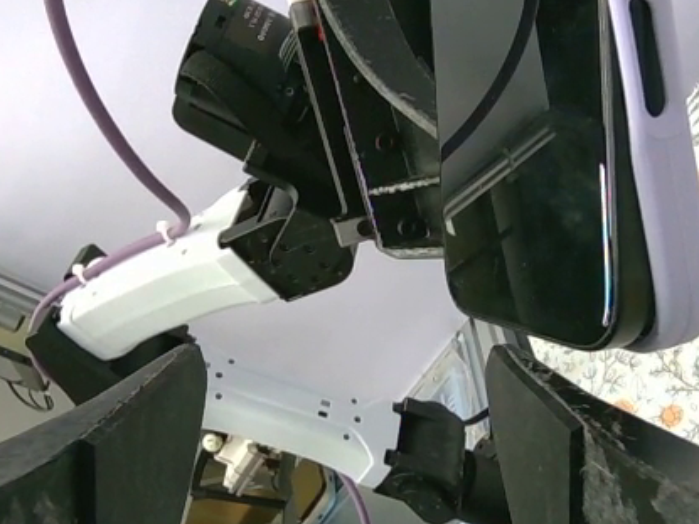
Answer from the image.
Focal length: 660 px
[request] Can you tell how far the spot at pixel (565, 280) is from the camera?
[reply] 4.9 inches.
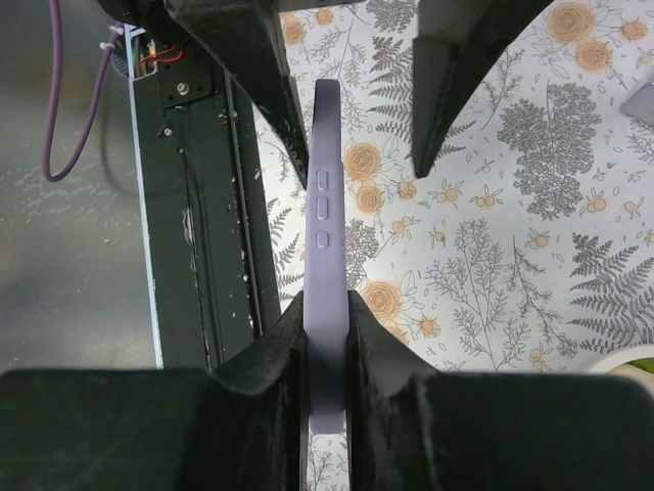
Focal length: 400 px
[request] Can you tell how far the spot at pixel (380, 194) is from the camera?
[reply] 16.4 inches.
